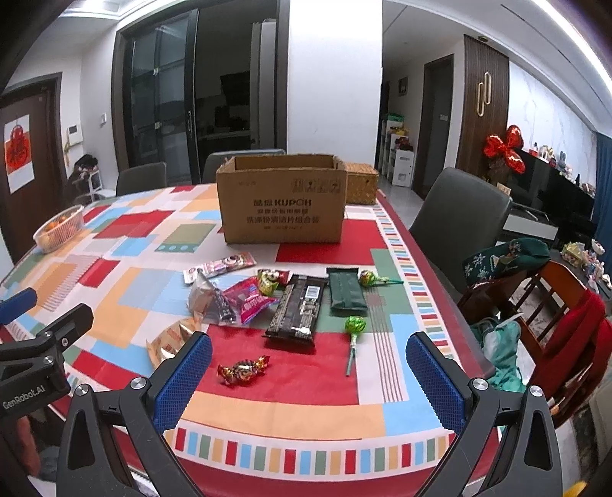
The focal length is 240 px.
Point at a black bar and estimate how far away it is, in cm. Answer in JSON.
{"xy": [300, 310], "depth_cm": 29.7}
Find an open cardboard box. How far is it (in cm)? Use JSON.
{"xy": [283, 207], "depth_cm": 40.9}
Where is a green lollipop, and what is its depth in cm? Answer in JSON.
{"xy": [354, 327], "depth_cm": 27.0}
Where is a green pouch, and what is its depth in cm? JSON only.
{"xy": [344, 293], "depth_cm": 33.3}
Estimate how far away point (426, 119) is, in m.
2.722
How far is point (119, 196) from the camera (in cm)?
83.4
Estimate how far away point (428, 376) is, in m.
0.082
